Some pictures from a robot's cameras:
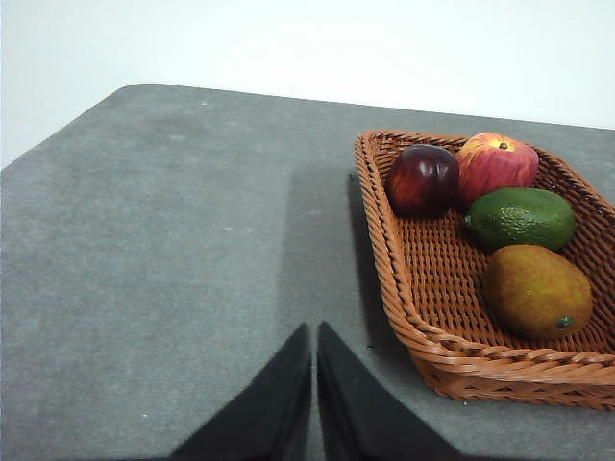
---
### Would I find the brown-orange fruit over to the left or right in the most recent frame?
right

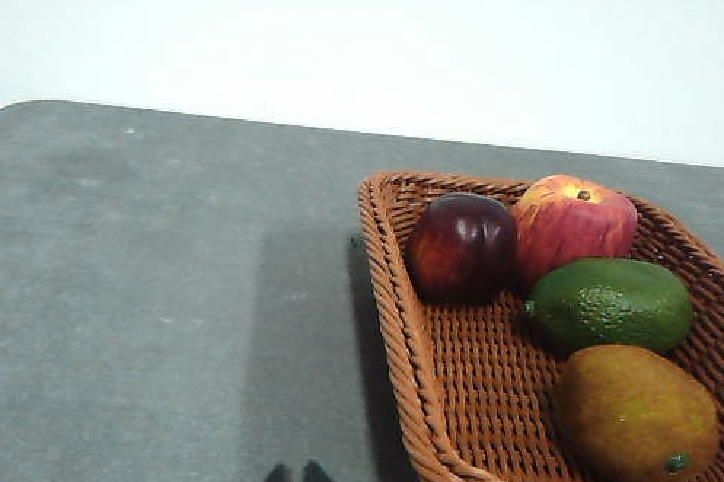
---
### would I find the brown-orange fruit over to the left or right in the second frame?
right

